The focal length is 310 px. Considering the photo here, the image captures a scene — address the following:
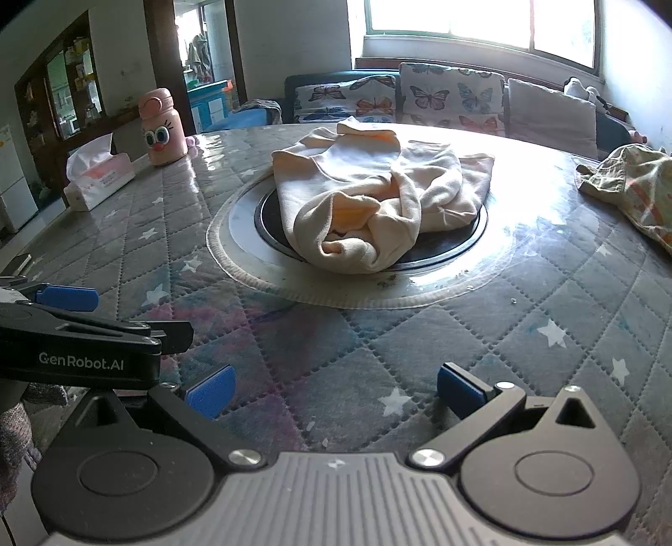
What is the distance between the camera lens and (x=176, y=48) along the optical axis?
6.008 ft

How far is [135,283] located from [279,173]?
0.732 ft

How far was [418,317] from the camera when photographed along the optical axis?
20.8cm

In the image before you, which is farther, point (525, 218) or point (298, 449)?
point (525, 218)

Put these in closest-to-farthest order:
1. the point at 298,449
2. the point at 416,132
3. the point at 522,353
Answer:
the point at 298,449
the point at 522,353
the point at 416,132

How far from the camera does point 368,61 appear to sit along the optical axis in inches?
67.78

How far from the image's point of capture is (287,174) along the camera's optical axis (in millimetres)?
370

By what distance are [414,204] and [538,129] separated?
177.0 cm

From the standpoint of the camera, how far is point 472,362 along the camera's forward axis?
178 mm

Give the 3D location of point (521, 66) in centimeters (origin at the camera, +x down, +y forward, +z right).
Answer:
(-182.2, 168.1, 149.6)

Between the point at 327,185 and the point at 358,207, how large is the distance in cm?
12.7

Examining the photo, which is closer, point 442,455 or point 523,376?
point 442,455

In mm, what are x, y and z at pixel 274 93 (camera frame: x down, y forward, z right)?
(-1401, 1847, -435)

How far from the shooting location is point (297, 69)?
1.71 metres

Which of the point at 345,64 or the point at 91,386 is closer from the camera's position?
the point at 91,386

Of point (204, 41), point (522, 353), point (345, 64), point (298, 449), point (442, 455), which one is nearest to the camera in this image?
point (442, 455)

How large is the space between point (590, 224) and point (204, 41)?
180.92 inches

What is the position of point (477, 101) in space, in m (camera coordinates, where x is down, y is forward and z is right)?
(-1.076, 1.382, 0.793)

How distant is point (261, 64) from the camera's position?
1.72 m

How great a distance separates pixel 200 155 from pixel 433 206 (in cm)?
48.8

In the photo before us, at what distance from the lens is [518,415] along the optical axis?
0.07m

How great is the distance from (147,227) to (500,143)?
0.62 m

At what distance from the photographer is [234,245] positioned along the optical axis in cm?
28.5
